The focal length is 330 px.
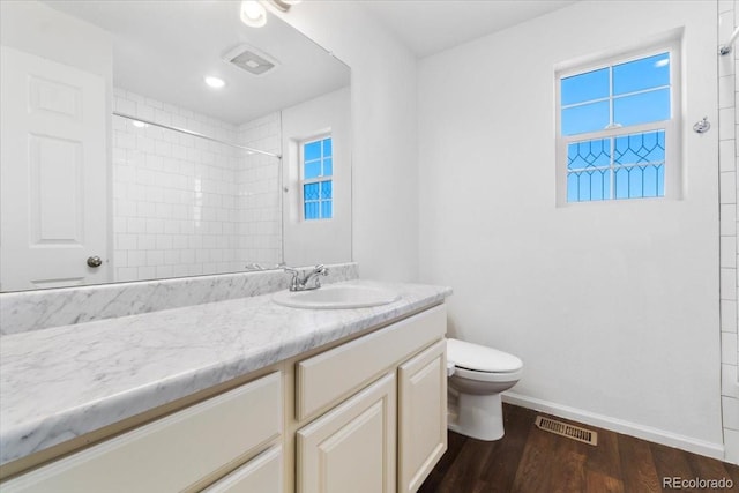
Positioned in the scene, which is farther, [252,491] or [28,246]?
[28,246]

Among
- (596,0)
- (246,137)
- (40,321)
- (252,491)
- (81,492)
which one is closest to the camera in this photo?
(81,492)

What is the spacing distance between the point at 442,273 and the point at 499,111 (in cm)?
116

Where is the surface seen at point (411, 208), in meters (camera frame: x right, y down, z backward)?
(0.31, -0.28, -2.42)

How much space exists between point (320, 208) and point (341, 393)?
1.06 meters

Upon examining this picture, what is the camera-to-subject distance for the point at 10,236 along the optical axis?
79 centimetres

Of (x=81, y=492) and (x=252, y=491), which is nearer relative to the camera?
(x=81, y=492)

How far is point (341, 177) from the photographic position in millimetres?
1820

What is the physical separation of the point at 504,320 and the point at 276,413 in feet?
5.95

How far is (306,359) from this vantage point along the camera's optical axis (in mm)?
769

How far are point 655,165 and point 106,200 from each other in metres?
2.50

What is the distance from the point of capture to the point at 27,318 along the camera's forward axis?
78cm

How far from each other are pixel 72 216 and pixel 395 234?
1668mm

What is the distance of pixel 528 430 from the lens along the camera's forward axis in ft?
5.97

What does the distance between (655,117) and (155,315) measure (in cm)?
253

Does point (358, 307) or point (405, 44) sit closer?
point (358, 307)

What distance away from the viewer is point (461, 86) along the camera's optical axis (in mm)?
2314

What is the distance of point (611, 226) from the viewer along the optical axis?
5.99ft

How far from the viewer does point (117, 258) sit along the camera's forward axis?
96 cm

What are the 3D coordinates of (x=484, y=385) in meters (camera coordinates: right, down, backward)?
(0.58, 0.71, -1.66)

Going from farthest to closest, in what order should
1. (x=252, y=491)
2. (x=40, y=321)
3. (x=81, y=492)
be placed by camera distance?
1. (x=40, y=321)
2. (x=252, y=491)
3. (x=81, y=492)

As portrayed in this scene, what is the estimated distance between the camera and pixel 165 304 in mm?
1031

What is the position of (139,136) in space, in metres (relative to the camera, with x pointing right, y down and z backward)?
(-0.72, -0.34, -1.02)
